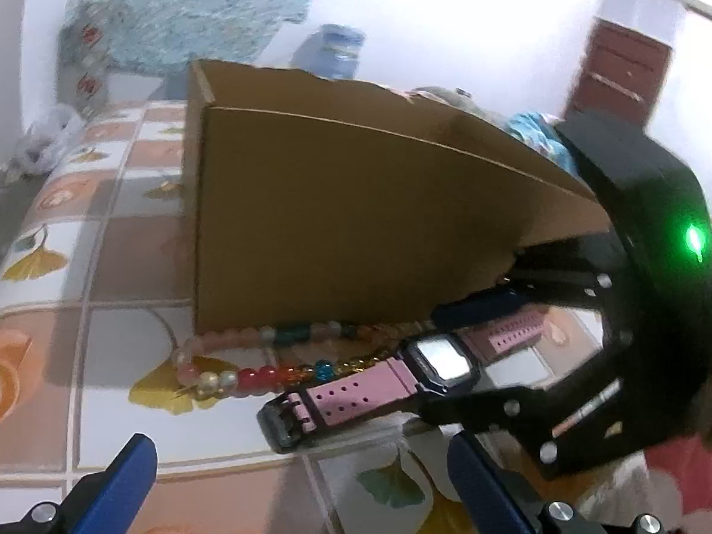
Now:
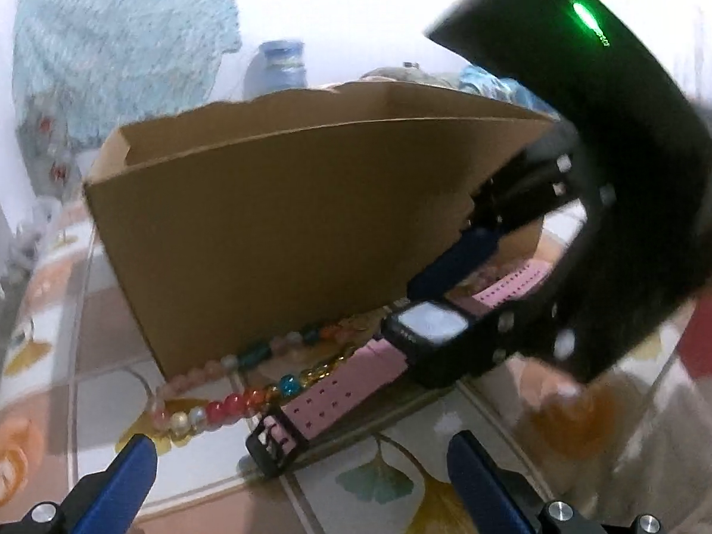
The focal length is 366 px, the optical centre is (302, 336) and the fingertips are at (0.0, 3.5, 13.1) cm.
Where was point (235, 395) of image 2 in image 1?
[269, 367]
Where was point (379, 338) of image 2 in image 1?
[398, 358]
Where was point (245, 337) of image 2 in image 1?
[285, 314]
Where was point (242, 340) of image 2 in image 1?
[281, 315]
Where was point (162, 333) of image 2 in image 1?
[212, 281]
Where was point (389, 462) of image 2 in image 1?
[405, 469]
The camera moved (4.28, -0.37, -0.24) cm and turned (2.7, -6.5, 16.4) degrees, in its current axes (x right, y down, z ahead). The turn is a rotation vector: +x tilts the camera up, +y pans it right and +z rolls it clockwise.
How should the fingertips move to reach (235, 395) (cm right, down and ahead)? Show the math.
Match in image 1: (269, 367)
Lens distortion: small
Corrected for the turn = (269, 367) rotated by (-2.7, 6.5, -16.4) degrees = (323, 386)
Disparity in x = 323 - 235 = 88 px
Pixels from centre = 323 - 302 = 21 px
Depth = (focal length × move right - pixels from centre × move ahead) / disparity = (366 × 4.28 - 21 × (-0.24)) / 88 = (1566.48 - (-5.04)) / 88 = 1571.52 / 88 = 17.9 cm
Right of the camera = (x - centre x) × depth / focal length = (235 - 302) × 17.9 / 366 = -3.3 cm
Down from the camera = (y - centre y) × depth / focal length = (395 - 336) × 17.9 / 366 = 2.9 cm
From the fingertips = (right, down, depth) - fingertips = (-3.3, 2.9, 17.9) - (0.0, 3.5, 13.1) = (-3.3, -0.6, 4.8) cm
Is that point where the fingertips would close? no
